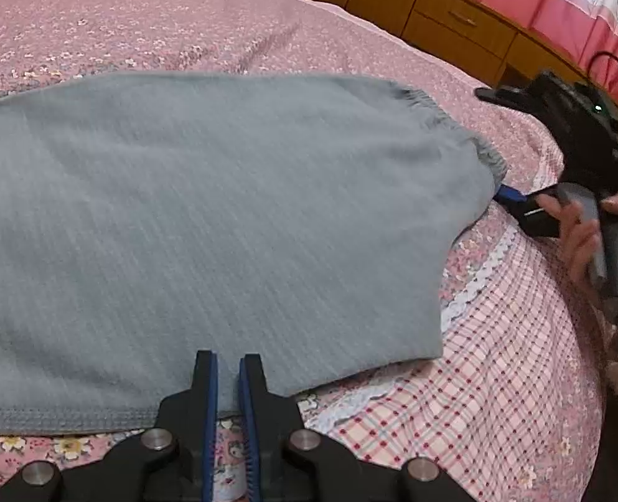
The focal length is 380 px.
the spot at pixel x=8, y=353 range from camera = 9.4 cm
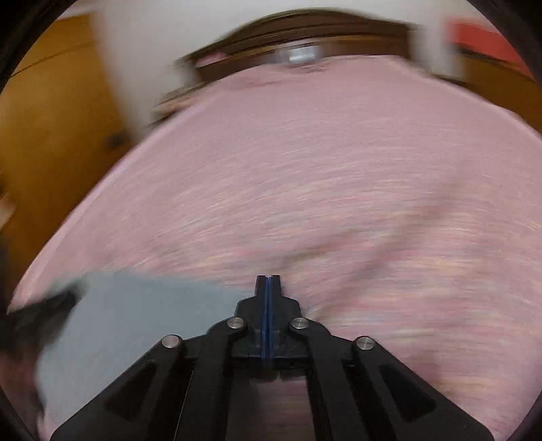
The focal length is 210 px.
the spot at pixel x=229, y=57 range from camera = 145.9 cm
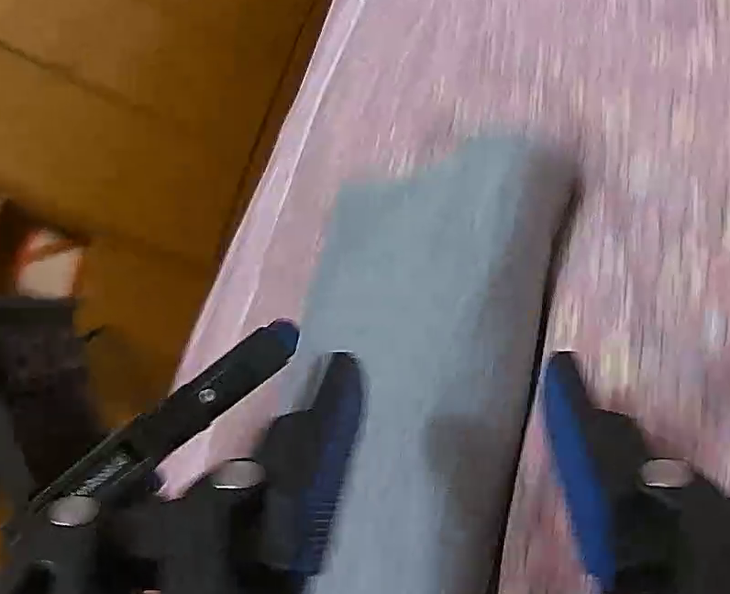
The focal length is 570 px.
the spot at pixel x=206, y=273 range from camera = 179.7 cm
